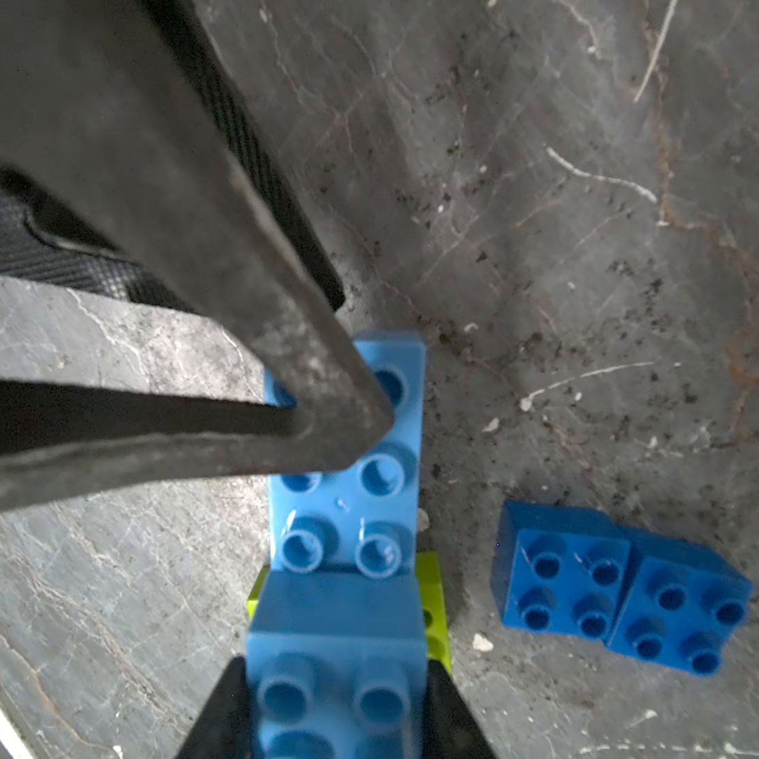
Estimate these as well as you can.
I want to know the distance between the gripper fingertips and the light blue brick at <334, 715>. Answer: ~0.5 inches.
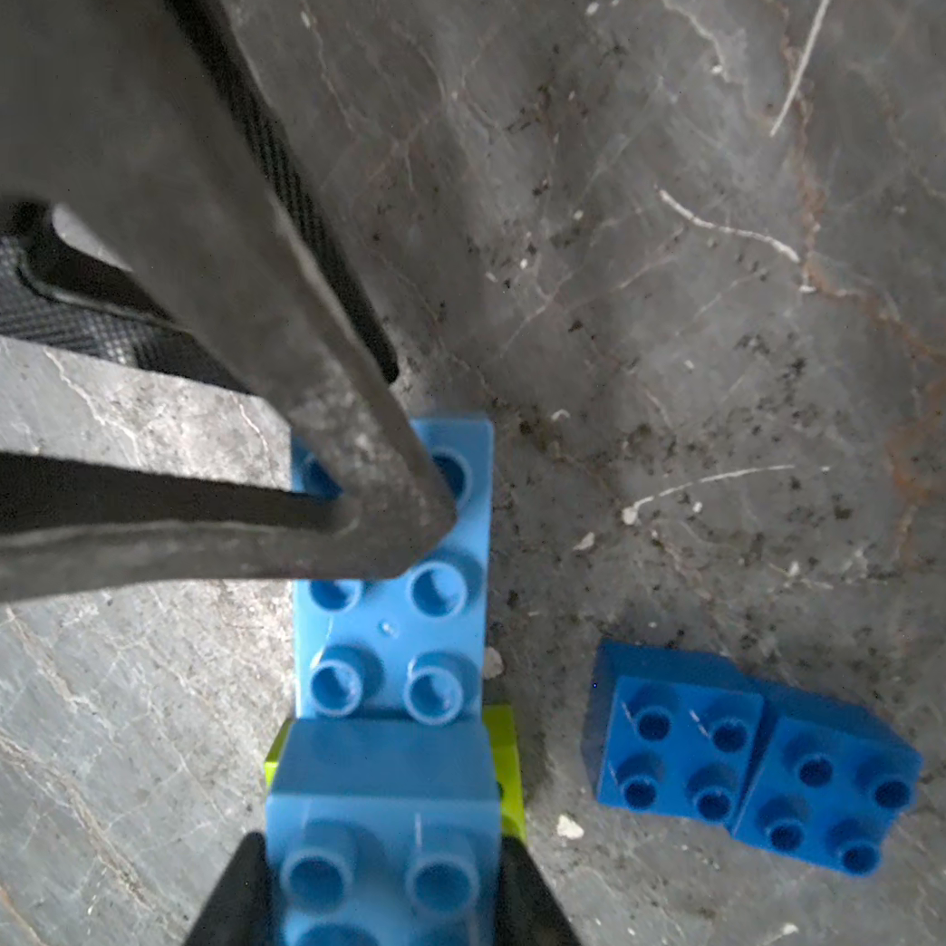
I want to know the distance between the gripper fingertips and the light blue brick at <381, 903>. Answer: ~0.5 inches.
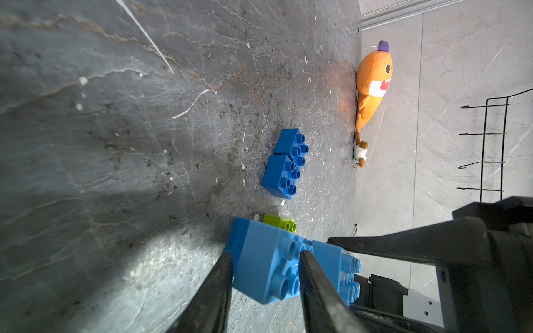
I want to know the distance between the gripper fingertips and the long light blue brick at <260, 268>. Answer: ~0.2 inches.
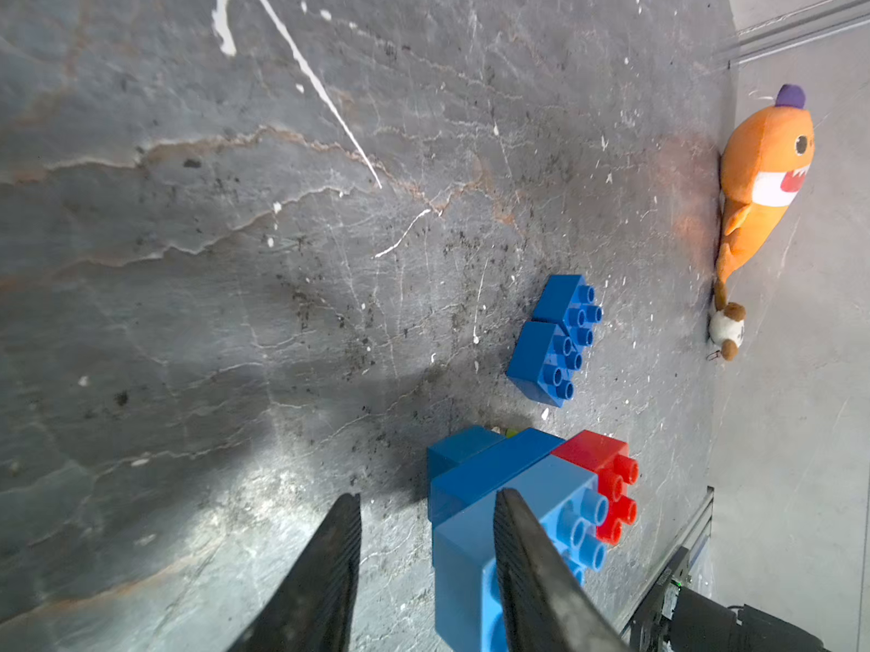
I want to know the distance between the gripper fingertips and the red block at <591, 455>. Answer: ~3.3 inches.
